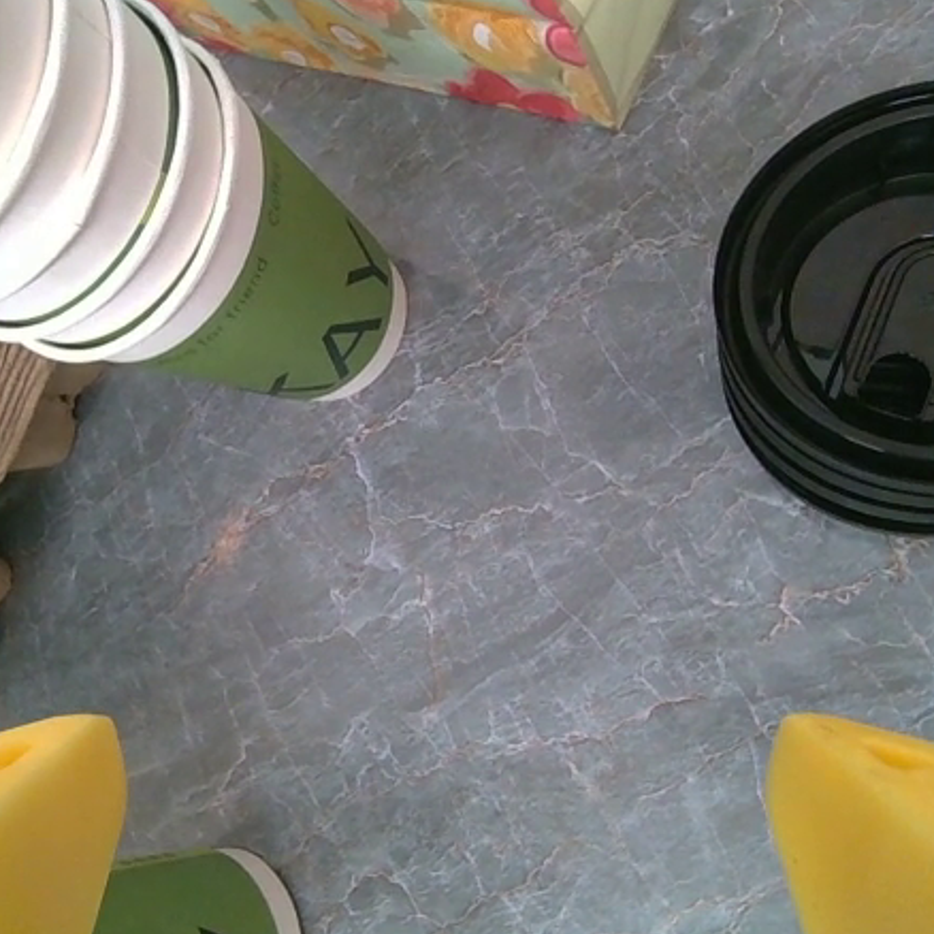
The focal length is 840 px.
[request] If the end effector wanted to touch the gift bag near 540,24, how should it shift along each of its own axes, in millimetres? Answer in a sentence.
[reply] I'd say 27mm to the right, 75mm up and 186mm forward.
